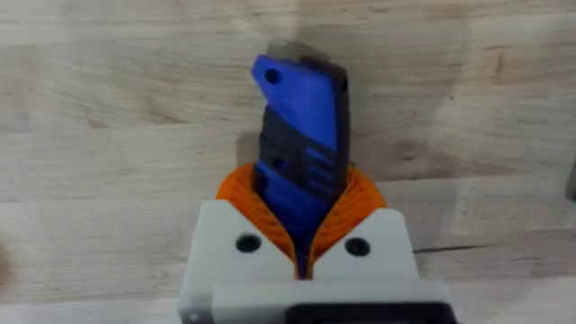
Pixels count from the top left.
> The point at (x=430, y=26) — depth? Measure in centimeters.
17.7
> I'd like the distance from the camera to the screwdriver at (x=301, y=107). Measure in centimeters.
17.3
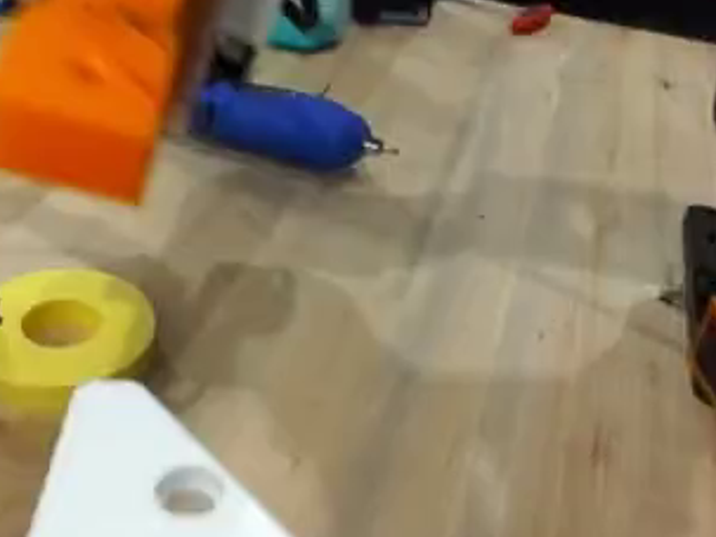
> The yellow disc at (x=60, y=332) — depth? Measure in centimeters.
41.6
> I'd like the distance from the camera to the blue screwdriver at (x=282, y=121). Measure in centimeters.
57.1
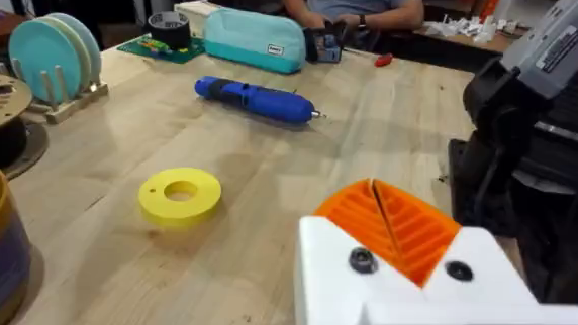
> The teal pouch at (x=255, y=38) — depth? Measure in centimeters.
76.7
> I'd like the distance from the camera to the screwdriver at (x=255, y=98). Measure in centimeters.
58.4
